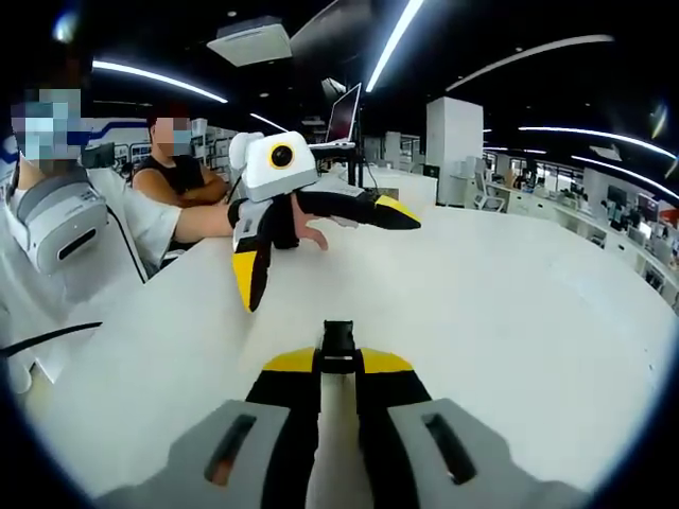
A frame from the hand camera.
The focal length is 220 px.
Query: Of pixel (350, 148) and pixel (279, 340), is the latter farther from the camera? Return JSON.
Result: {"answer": false}
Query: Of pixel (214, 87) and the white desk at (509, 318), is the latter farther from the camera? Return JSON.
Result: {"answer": false}
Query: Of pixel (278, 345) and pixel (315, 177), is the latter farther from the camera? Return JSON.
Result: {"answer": true}
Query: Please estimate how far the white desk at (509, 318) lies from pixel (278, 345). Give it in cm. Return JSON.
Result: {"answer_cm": 22.1}
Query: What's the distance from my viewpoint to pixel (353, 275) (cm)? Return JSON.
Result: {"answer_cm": 25.9}
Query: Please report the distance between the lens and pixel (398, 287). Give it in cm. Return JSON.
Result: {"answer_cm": 23.4}
